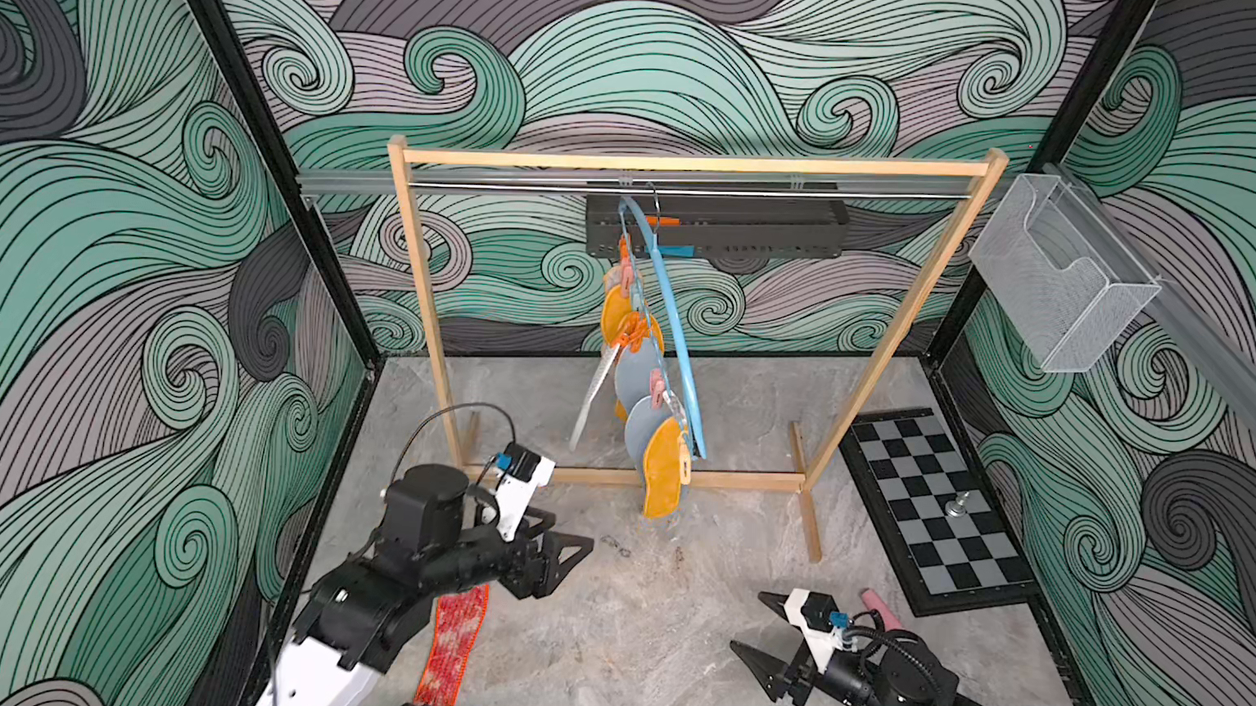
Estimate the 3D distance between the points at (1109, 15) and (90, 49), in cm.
124.0
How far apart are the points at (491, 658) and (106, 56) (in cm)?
85.2
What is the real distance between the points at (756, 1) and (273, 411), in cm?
93.0
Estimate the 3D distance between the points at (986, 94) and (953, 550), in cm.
68.2
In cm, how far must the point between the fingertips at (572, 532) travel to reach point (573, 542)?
5.5
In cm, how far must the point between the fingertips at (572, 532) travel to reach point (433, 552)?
18.0
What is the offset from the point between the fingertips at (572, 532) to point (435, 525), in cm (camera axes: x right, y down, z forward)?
-10.6, -4.2, -16.5
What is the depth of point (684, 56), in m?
0.84
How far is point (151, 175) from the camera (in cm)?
70.4
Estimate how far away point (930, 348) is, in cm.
125.7
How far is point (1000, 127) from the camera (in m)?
0.92
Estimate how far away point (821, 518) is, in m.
0.99
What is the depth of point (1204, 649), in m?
0.71
